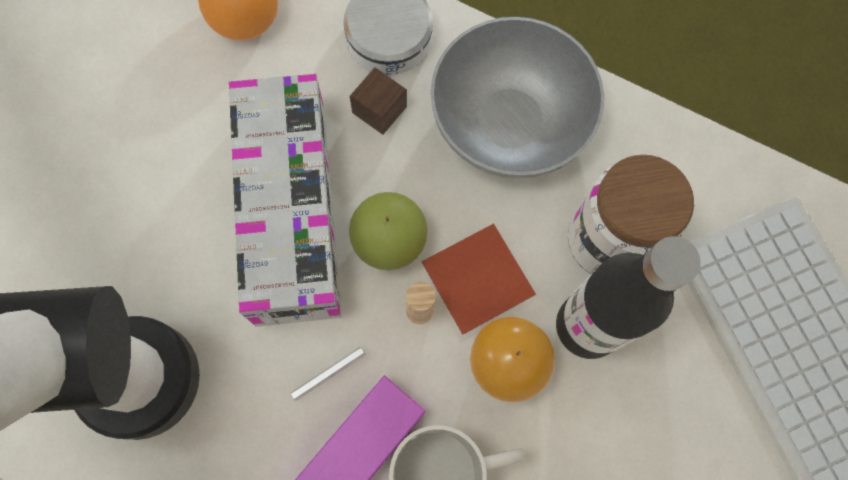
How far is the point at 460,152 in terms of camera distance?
66.8cm

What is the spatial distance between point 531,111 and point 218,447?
416 mm

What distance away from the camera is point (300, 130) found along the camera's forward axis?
2.150 ft

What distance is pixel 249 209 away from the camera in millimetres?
635

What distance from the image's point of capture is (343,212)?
0.709 metres

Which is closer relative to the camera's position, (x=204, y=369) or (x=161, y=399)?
(x=161, y=399)

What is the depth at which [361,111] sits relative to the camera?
71.5 cm

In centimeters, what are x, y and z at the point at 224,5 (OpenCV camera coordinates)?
(-18.1, -21.3, 69.7)

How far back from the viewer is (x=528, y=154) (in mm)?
723

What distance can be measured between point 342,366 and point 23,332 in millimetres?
290

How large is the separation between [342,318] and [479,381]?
137 millimetres

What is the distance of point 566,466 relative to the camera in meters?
0.651

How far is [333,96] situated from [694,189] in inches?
13.93

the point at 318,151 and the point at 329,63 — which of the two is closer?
the point at 318,151

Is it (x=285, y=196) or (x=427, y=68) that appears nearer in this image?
(x=285, y=196)

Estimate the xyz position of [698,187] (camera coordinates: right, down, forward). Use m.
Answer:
(0.258, -0.049, 0.723)

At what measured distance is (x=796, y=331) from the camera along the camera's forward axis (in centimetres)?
66.9
